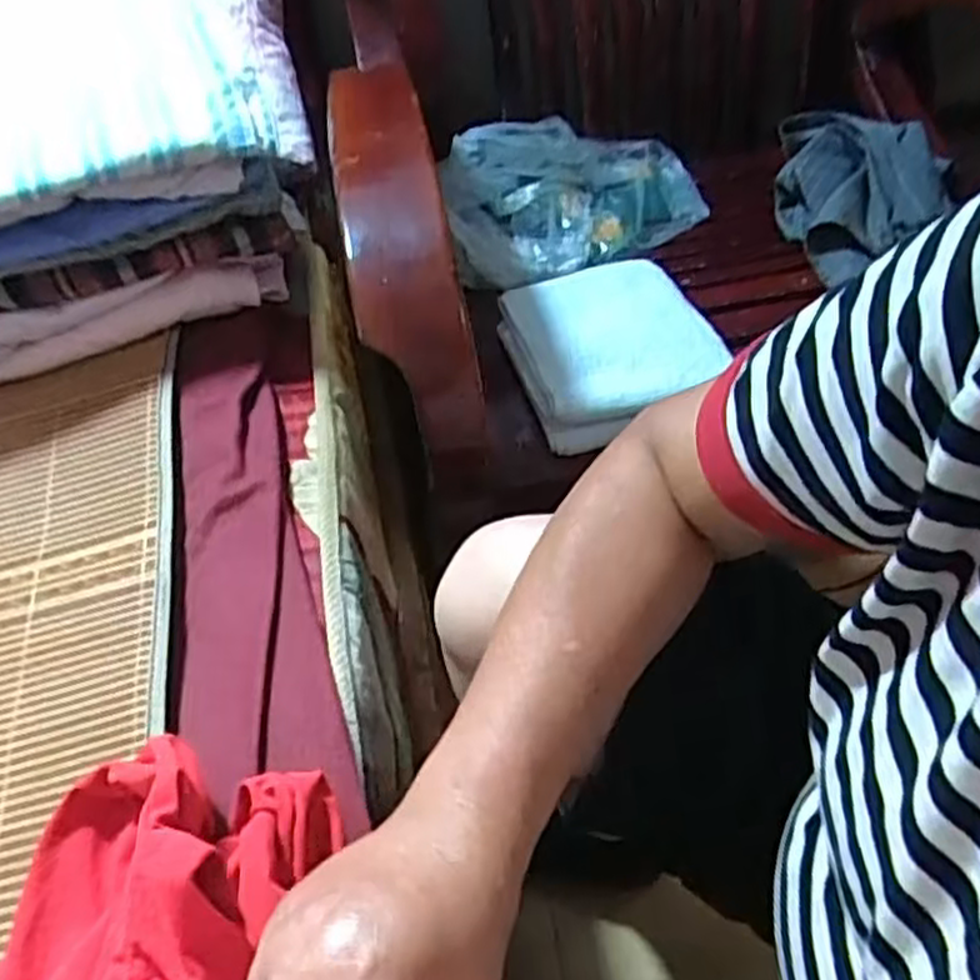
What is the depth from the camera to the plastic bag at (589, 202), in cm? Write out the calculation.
Edges: (449, 230), (689, 173)
Real size across the line of sight ~ 25.1 cm
Size in pixels = sqrt((689 - 449)**2 + (230 - 173)**2) = 247 px
Focal length ~ 890 px
Depth = focal length * real size / size in pixels = 890 * 25.1 / 247 = 90.4 cm
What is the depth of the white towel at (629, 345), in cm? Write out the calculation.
Edges: (535, 415), (717, 333)
Real size across the line of sight ~ 17.1 cm
Size in pixels = sqrt((717 - 535)**2 + (415 - 333)**2) = 200 px
Depth = focal length * real size / size in pixels = 890 * 17.1 / 200 = 76.1 cm
